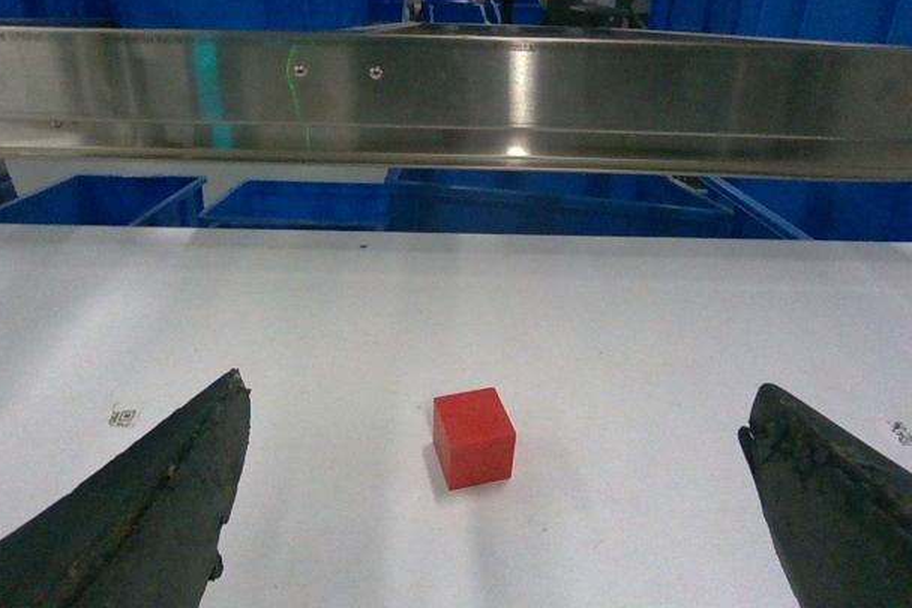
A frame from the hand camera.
Euclidean distance to the magnetic block seen at x=476, y=439 from fingertips (centimeters) ... 20.9
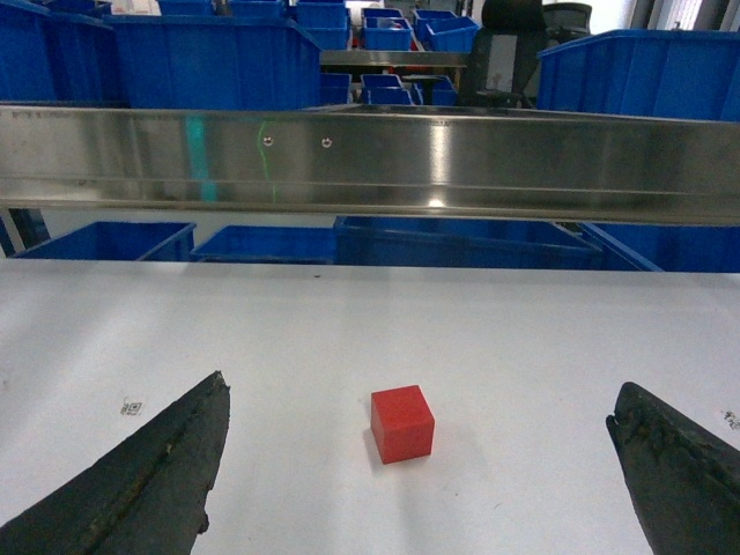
Euclidean distance to the magnetic block seen at x=404, y=424 from fingertips (centimeters) ... 21.0
